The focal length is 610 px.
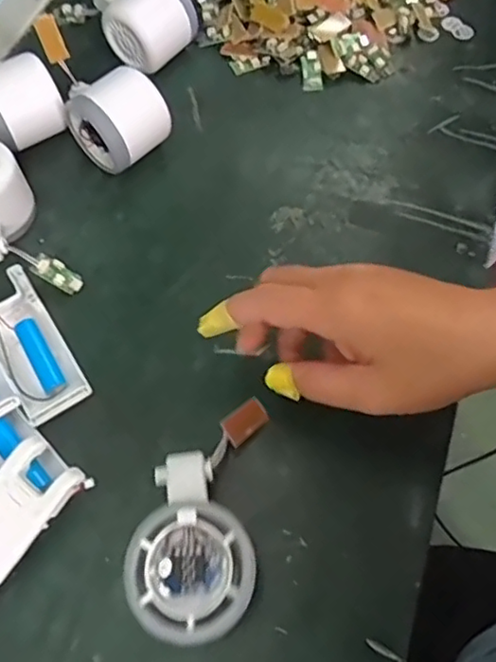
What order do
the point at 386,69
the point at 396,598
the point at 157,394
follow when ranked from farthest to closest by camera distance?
1. the point at 386,69
2. the point at 157,394
3. the point at 396,598

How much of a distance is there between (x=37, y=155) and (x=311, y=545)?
324mm

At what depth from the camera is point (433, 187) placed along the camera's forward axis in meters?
0.431

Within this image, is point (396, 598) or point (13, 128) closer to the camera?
point (396, 598)

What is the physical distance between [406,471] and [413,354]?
0.088m

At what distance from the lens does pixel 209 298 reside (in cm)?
39.8

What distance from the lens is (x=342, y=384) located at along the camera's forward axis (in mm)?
304

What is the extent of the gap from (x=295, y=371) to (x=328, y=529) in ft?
0.288

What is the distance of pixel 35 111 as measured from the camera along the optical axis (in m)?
0.412

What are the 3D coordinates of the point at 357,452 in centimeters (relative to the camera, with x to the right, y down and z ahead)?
(6.1, 6.7, 35.0)

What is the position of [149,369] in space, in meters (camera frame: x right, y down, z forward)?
(-0.061, 0.023, 0.375)

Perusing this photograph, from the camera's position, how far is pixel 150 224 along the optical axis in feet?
1.375

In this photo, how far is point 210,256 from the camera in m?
0.409

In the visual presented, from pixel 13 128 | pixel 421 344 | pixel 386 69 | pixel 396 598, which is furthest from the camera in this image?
pixel 386 69

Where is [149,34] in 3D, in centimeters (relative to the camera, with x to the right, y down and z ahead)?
(-7.5, -22.4, 44.2)

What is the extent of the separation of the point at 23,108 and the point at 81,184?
2.53 inches

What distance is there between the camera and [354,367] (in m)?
0.301

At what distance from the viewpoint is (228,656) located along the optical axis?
12.38 inches

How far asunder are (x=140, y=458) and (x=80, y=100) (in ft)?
0.781

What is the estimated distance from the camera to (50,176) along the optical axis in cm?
43.3

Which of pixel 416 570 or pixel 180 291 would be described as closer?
pixel 416 570

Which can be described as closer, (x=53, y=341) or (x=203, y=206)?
(x=53, y=341)

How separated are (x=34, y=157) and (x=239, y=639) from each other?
1.121 feet
